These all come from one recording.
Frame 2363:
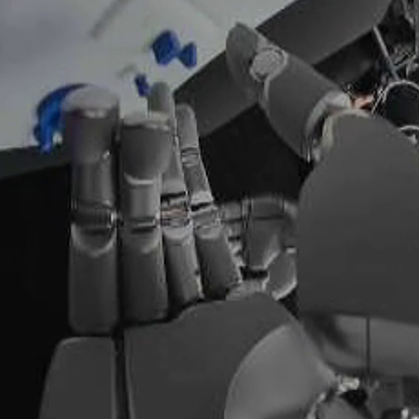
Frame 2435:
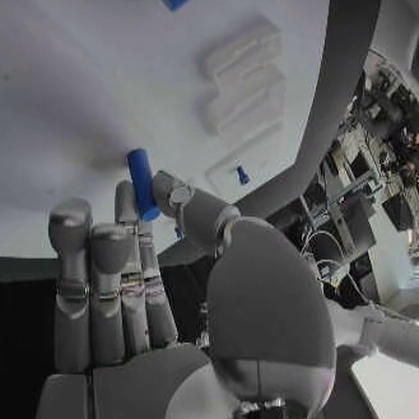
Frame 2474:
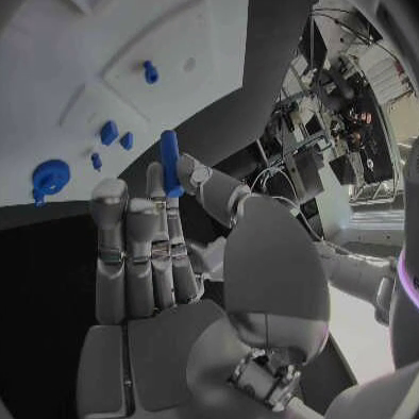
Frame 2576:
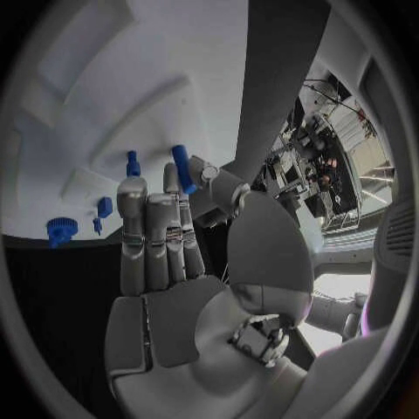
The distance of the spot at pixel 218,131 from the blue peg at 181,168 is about 6.5 centimeters.
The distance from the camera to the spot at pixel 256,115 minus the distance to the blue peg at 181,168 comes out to 2.3 centimeters.
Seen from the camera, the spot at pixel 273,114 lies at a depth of 14.2 centimeters.
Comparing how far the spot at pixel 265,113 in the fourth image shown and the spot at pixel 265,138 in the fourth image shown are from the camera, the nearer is the spot at pixel 265,113 in the fourth image shown.
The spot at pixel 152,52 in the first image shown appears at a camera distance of 21.1 centimeters.
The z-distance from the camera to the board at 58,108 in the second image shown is 7.2 centimeters.
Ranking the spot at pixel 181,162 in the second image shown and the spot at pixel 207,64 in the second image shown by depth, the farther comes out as the spot at pixel 181,162 in the second image shown.
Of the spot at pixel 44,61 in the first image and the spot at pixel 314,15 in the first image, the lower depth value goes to the spot at pixel 44,61 in the first image.
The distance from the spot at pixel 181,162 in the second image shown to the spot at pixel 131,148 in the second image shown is 5.9 centimeters.
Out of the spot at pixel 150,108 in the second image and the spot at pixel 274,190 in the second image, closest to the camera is the spot at pixel 150,108 in the second image.
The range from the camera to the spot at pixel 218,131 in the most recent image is 13.6 centimeters.
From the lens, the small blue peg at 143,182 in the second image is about 11.3 centimeters away.
